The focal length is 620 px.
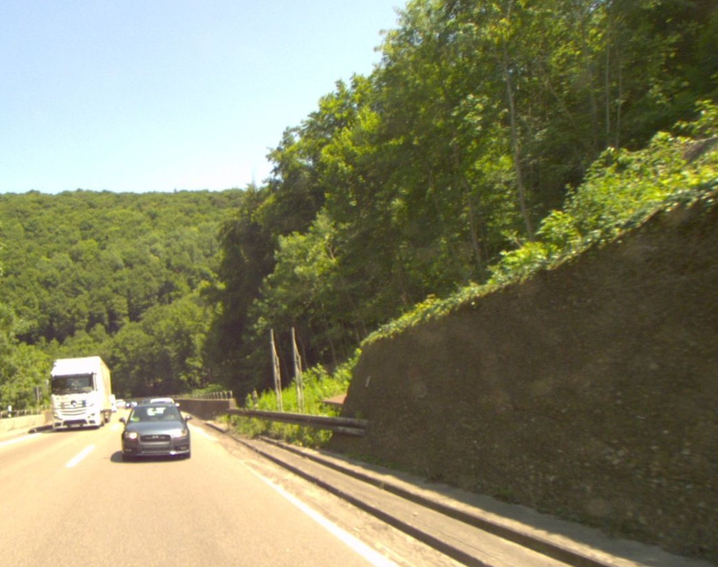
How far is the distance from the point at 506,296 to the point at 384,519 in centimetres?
331

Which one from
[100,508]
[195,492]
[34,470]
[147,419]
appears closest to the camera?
[100,508]

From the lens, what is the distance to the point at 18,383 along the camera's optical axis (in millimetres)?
50542

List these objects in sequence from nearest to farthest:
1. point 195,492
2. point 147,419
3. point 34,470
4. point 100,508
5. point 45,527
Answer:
point 45,527, point 100,508, point 195,492, point 34,470, point 147,419

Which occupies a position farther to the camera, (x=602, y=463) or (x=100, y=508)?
(x=100, y=508)

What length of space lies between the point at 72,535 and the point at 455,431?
207 inches

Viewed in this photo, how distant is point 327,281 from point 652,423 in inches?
2055

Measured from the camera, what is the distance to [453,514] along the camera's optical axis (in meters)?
7.34

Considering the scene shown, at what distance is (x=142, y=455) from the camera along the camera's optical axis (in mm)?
13212

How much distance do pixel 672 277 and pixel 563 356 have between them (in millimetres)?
1279

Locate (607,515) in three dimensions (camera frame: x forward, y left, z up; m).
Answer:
(5.88, -1.99, -2.00)

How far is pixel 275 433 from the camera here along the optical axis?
1815 cm

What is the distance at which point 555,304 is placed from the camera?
798cm

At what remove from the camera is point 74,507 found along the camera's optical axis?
8186 millimetres

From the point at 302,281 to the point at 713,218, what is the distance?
6138 cm

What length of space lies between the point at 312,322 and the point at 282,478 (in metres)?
58.1

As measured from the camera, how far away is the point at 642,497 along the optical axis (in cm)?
576

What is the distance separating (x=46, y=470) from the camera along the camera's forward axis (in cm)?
1259

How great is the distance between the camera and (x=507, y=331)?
340 inches

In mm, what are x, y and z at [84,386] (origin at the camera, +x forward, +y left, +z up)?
(31365, 15039, -5340)

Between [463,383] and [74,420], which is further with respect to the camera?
[74,420]

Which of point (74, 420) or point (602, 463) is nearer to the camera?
point (602, 463)

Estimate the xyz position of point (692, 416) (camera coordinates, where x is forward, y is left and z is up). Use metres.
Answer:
(5.70, -2.41, -1.09)
